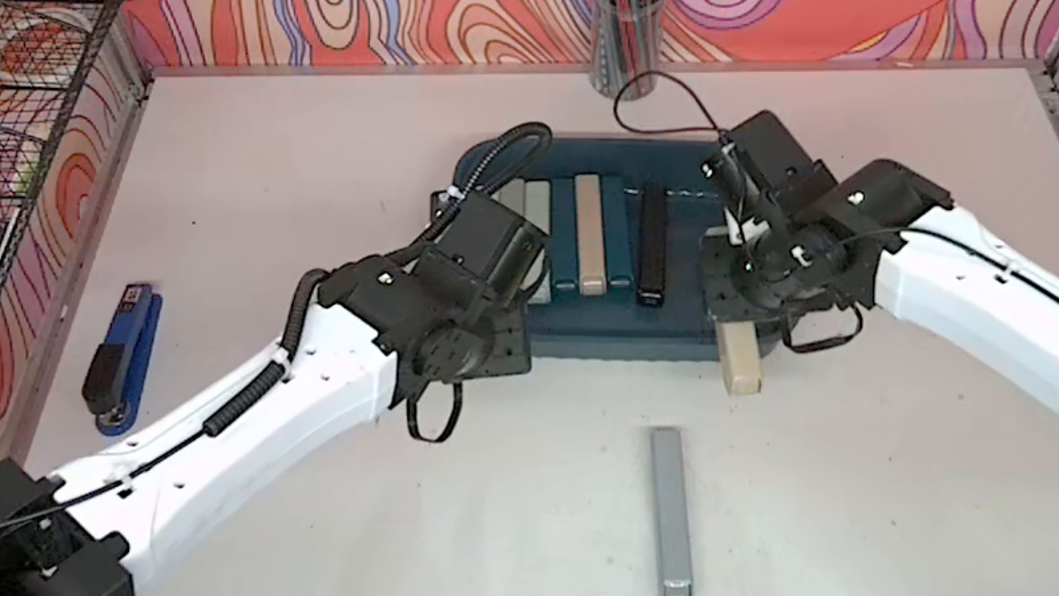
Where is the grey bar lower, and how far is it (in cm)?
(673, 535), 84.3 cm
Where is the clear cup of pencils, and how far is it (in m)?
(629, 13), 1.093 m
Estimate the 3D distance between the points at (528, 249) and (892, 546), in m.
0.471
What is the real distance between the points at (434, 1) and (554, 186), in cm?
29.1
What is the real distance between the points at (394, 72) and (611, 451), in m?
0.580
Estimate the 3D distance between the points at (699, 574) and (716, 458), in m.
0.105
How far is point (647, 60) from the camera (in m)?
1.165
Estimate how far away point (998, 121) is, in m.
1.185
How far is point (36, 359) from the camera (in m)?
1.020
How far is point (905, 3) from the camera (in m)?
1.196
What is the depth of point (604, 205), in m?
1.046
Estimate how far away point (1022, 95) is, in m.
1.218
